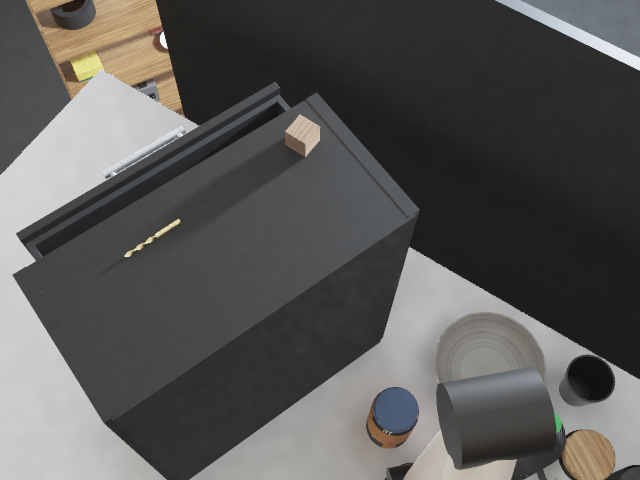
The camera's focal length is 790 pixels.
what depth is the cube located at (302, 135) at
I need it in feet.
3.1
Which is closest to the camera between the surface at (322, 266) and the cup located at (587, 381)?
surface at (322, 266)
does the camera sit more than 2 ft from the surface at (405, 196)
Yes or no?
yes
What depth would a depth sensor at the camera report for the jar located at (582, 458) (feet)?
3.8
How far would I have to move to get from the cube located at (302, 135) to the jar located at (582, 458) in a straight line (feet)?
2.1
What depth does the camera see the surface at (370, 435) at (feet)?
4.2
How far is the surface at (343, 356) from where the picture was taken (feet)?
4.2
depth from camera for the surface at (517, 335)
I need it in feet.
4.5
